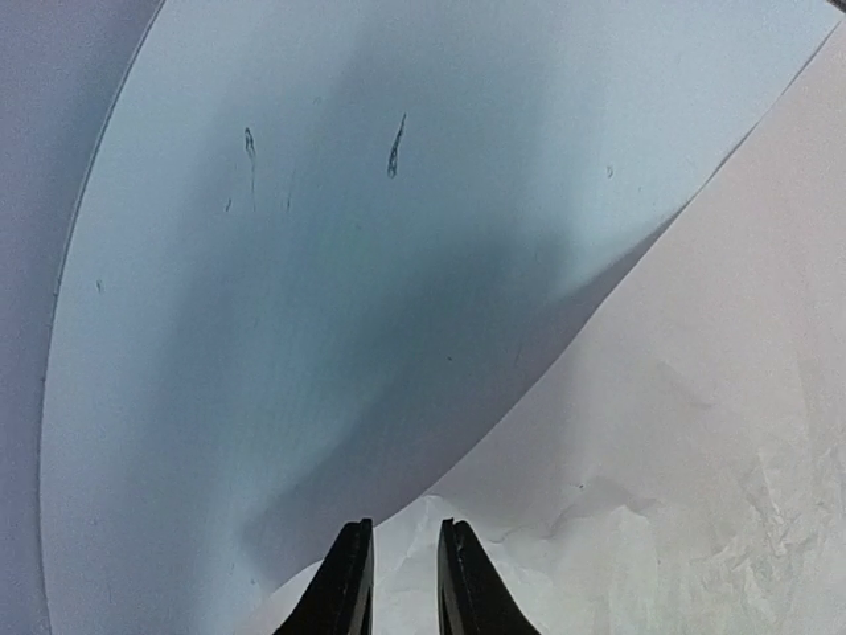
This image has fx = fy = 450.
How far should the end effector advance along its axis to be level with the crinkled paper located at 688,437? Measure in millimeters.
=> 52 millimeters from the fingertips.
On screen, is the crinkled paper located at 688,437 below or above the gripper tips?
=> In the photo, the crinkled paper located at 688,437 is above the gripper tips.
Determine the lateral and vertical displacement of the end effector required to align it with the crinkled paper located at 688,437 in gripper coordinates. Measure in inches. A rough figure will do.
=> Move 4 inches to the right and 1 inch down.
